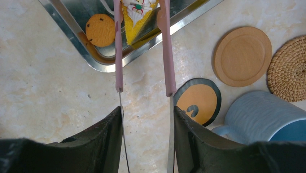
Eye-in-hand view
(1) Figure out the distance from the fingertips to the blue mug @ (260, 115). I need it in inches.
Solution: 6.2 inches
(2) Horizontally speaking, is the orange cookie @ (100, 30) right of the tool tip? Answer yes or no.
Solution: no
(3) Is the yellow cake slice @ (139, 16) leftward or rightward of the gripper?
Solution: left
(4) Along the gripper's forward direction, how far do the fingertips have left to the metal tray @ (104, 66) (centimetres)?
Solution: 8.5 centimetres
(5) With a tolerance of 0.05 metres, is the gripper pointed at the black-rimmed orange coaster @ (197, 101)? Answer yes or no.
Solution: no
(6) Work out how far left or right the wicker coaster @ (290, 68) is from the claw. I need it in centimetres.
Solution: 22.0 centimetres right
